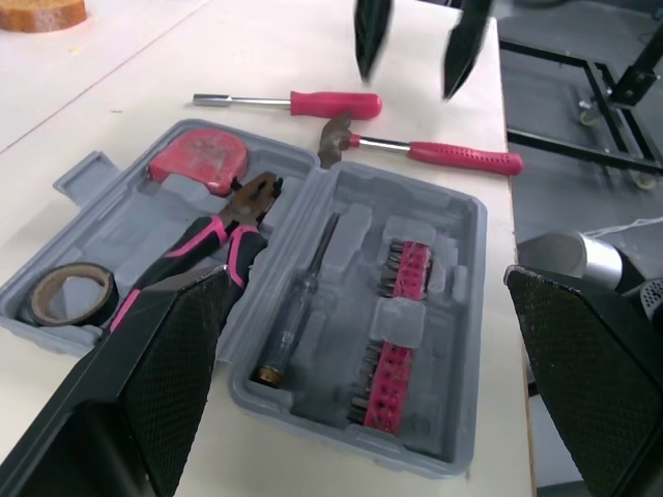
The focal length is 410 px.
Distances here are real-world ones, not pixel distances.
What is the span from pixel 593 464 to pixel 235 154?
0.278 metres

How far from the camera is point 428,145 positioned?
1.163 ft

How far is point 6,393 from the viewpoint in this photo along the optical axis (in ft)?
0.618

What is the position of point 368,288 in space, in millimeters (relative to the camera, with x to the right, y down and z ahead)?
(22, 26, 247)

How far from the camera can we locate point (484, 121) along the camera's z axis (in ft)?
1.373

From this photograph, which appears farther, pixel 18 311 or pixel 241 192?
pixel 241 192

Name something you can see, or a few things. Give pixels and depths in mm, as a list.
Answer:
- pink-handled screwdriver [333, 104]: 376 mm
- hammer [465, 157]: 352 mm

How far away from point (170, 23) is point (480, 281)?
1.607ft

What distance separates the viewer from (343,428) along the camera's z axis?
0.627 ft

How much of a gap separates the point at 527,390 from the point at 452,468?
0.075m

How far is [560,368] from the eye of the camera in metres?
0.078

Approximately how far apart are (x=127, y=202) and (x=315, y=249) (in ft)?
0.426

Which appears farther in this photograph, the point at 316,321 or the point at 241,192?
the point at 241,192

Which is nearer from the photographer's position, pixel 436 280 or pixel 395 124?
pixel 436 280

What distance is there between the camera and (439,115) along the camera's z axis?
1.352 ft

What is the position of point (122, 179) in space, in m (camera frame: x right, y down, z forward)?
(-0.141, -0.044, 0.270)

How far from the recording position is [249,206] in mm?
271

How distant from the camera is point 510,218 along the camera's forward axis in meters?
0.316
